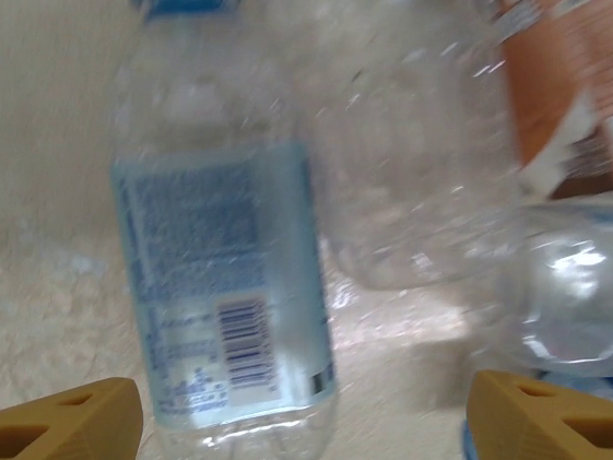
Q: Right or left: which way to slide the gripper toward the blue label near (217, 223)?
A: left
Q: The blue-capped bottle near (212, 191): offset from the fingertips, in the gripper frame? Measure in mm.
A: left by 23 millimeters / up by 35 millimeters / forward by 33 millimeters
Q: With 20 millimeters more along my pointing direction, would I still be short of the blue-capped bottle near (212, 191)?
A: yes
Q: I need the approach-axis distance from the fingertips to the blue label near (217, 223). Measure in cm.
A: 3.0 centimeters
